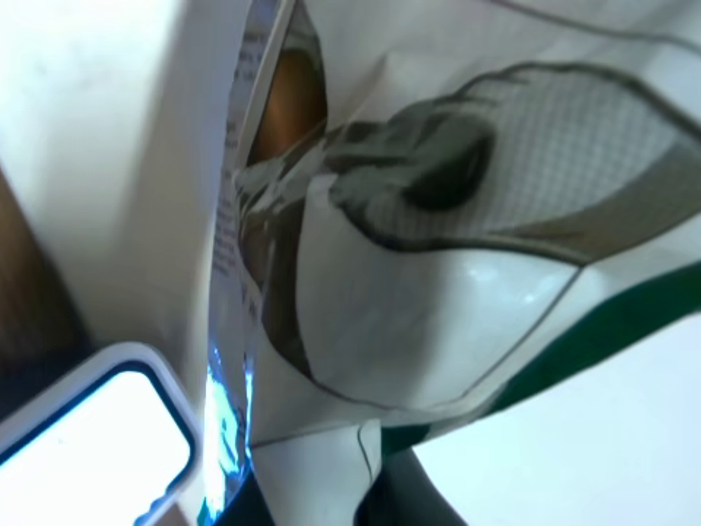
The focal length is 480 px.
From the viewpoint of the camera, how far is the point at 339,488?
0.061m

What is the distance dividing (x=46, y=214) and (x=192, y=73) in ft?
0.428

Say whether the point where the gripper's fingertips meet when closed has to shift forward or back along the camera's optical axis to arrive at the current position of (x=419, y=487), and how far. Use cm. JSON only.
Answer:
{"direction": "back", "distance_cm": 3.4}

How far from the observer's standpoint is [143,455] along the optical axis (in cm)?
21.3

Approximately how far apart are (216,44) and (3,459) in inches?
7.18

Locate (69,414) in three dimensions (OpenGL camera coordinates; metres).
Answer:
(-0.116, -0.063, -0.188)

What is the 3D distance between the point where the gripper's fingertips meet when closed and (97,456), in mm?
153

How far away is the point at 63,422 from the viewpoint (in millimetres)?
186

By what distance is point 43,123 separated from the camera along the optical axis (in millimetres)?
231

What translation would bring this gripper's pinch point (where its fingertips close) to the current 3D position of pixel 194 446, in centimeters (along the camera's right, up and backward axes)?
(-7.4, -5.9, -14.2)

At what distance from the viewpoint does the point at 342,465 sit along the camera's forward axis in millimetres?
65

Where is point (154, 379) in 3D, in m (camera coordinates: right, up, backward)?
(-0.094, -0.055, -0.220)

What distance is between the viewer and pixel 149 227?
0.784 ft

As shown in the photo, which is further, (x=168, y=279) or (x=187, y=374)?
(x=187, y=374)

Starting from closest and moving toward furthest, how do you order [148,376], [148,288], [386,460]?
1. [386,460]
2. [148,376]
3. [148,288]

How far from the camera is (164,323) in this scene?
0.264 metres

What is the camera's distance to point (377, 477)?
0.204ft

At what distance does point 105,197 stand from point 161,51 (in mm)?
84

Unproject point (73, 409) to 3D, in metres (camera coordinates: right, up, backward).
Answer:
(-0.115, -0.061, -0.190)

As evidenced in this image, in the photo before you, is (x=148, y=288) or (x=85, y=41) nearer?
(x=85, y=41)

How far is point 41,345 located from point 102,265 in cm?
5.8

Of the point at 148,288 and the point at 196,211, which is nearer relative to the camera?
the point at 196,211

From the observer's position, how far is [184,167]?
0.218 meters

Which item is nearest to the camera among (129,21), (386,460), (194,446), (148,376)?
(386,460)

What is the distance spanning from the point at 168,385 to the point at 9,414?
2.61 inches

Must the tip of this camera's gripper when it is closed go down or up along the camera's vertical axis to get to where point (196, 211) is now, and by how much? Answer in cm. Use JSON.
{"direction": "up", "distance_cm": 6.0}

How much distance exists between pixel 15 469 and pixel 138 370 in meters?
0.058
